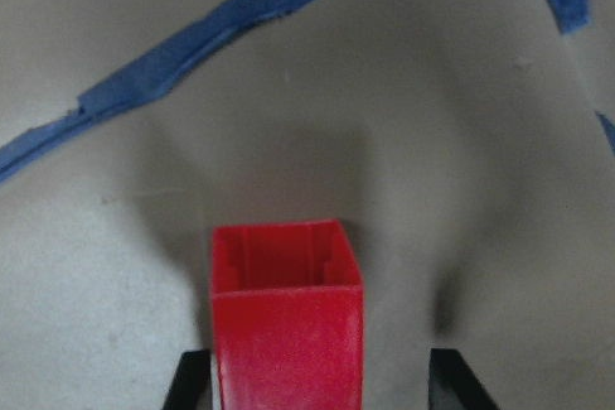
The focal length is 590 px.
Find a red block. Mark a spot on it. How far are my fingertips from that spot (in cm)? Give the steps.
Where the fingertips would meet: pixel (319, 380), depth ≈ 16.0 cm
Red block: pixel (264, 345), depth ≈ 12.0 cm
Forward = object depth - fingertip depth = 12.0 - 16.0 = -4.0 cm
Right of the fingertips ≈ -1.4 cm
Down from the fingertips ≈ -2.2 cm
Distance = √(forward² + right² + down²) = √((-4.0)² + (-1.4)² + (-2.2)²) = 4.8 cm
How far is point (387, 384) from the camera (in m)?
0.167
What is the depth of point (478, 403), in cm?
12.4
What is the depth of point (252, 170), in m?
0.141
